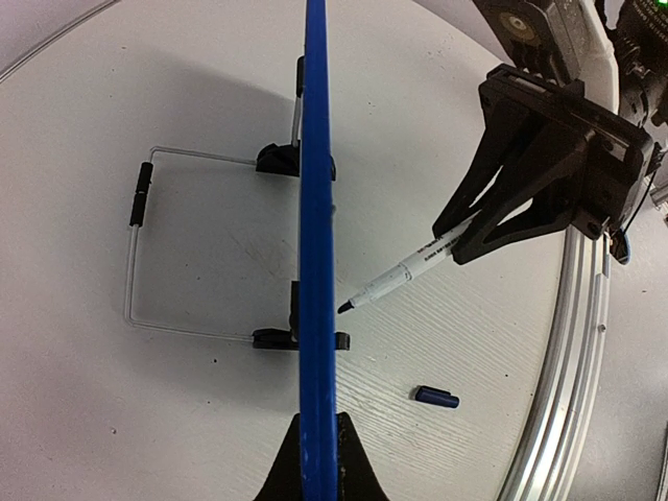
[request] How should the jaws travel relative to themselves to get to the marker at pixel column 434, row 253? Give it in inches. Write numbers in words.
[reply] Two inches right / one inch up / three inches forward
